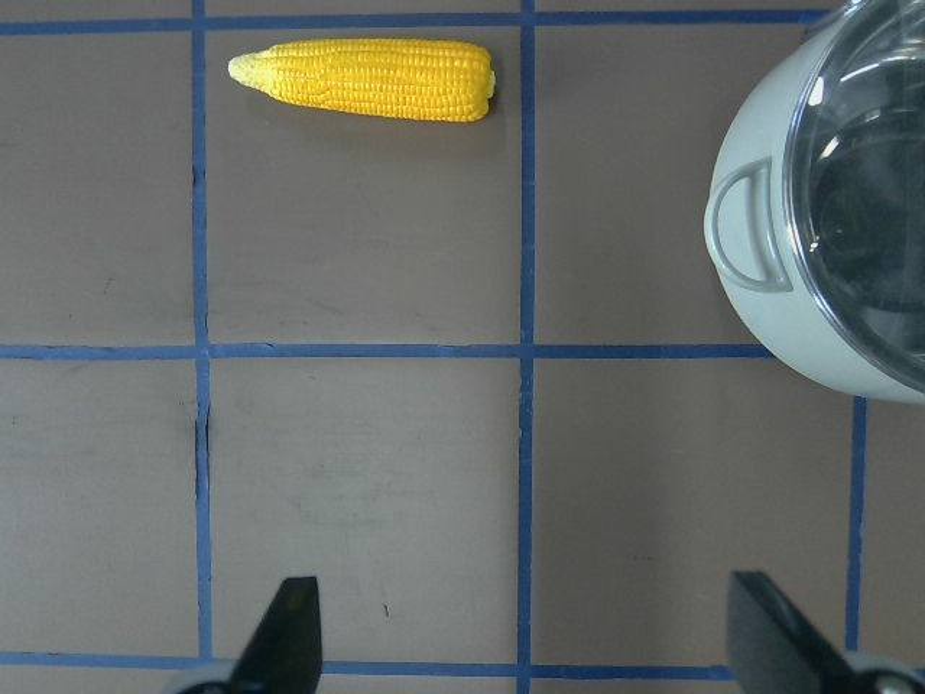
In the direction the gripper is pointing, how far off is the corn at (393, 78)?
30.1cm
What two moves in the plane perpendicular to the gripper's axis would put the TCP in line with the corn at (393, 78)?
left: 6.0cm, then up: 20.5cm
